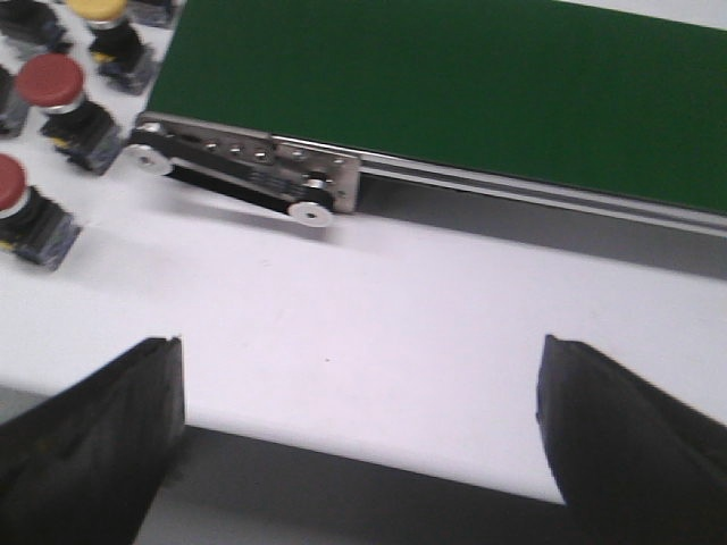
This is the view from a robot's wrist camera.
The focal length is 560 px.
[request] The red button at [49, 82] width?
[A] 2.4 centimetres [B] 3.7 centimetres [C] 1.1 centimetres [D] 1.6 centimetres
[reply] B
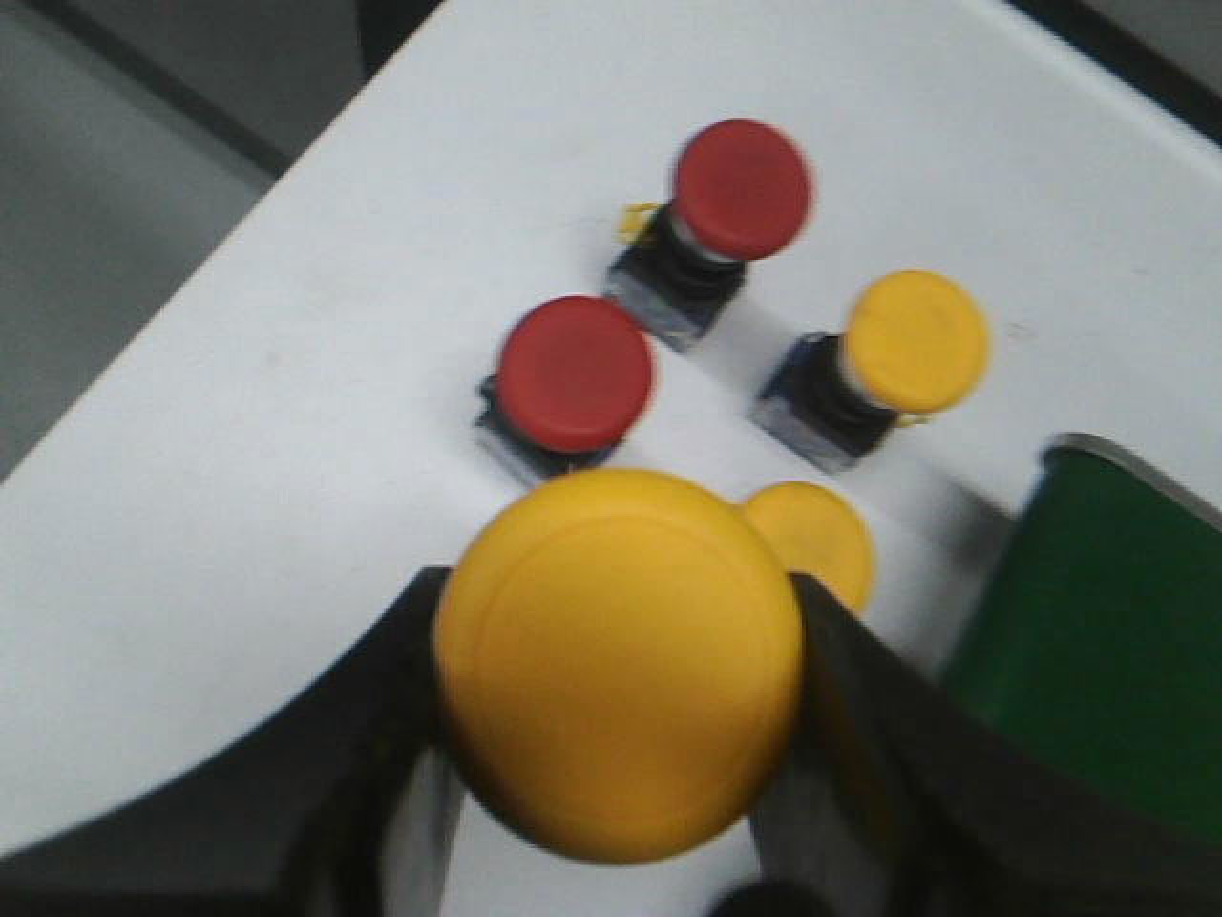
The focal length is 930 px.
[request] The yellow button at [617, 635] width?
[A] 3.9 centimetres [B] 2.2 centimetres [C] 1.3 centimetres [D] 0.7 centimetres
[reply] A
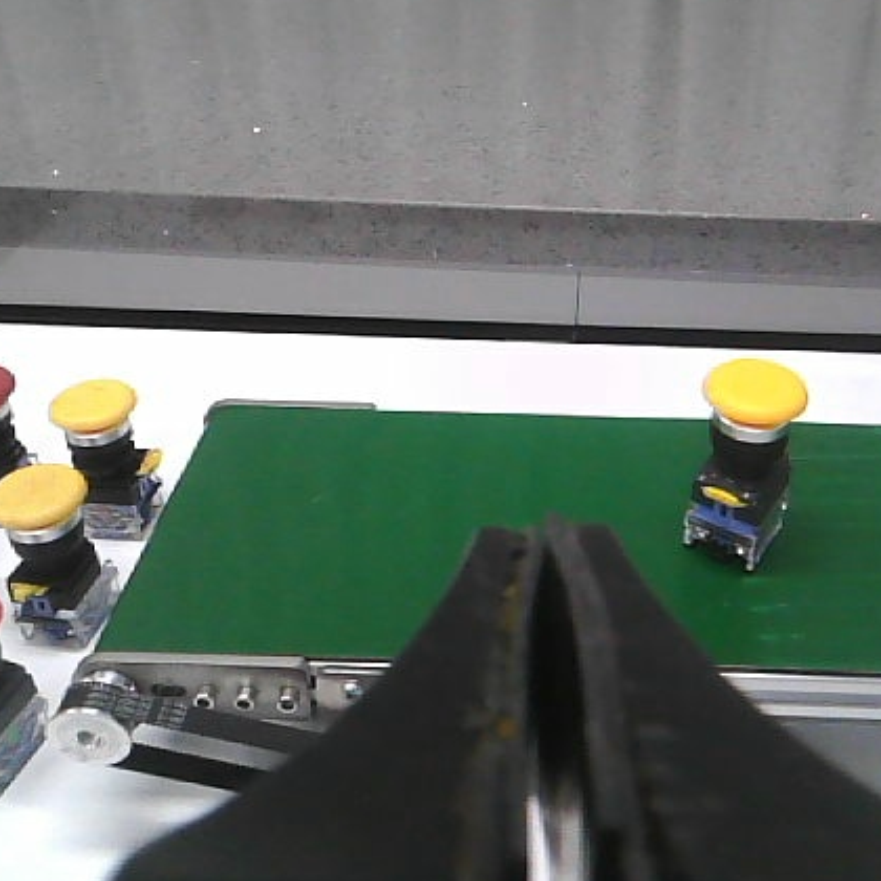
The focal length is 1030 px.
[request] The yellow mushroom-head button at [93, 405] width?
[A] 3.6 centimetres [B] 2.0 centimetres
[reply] A
